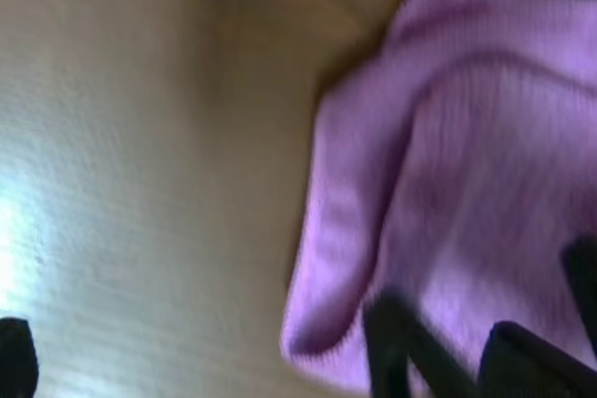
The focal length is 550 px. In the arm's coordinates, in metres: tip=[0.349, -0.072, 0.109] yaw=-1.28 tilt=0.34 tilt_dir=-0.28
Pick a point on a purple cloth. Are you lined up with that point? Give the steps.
Purple cloth: at (517, 172)
Going straight down, the gripper lands at: (191, 189)
Offset right in the image ≈ 0.123 m
Offset up in the image ≈ 0.010 m
Image right, in the arm's axes = (cos(yaw), sin(yaw)) = (cos(-1.28), sin(-1.28)) = (0.287, -0.958)
Image up, in the arm's axes = (-sin(yaw), cos(yaw)) = (0.958, 0.287)
Move = offset right * image right + offset up * image up = 0.123 * (0.287, -0.958) + 0.010 * (0.958, 0.287) = (0.045, -0.115) m
Goal = tip + move = (0.349, -0.072) + (0.045, -0.115) = (0.394, -0.187) m
Distance to move = sqrt(0.045^2 + (-0.115)^2) = 0.123 m
Lined up (within 0.02 m)? 0.123 >= 0.02, so no
